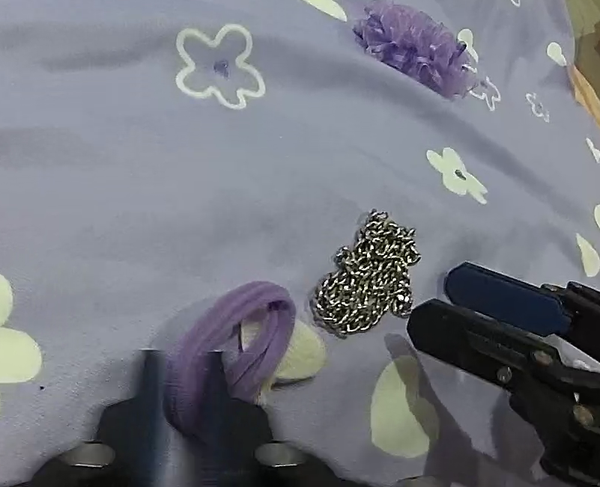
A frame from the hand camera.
camera to pixel (37, 453) distance pls

94 mm.

How much distance separates the camera from pixel (463, 91)?

277 mm.

Can you tell if pixel (17, 89) is more than 100 mm away from the camera? Write 1 for yes and 0 for no.

1

How far does the camera sit from pixel (425, 250)?

203 mm.

Could you estimate how far pixel (324, 60) is from the camera?

217 mm.

Using depth, how far is pixel (479, 270) from pixel (425, 250)?

26 mm.

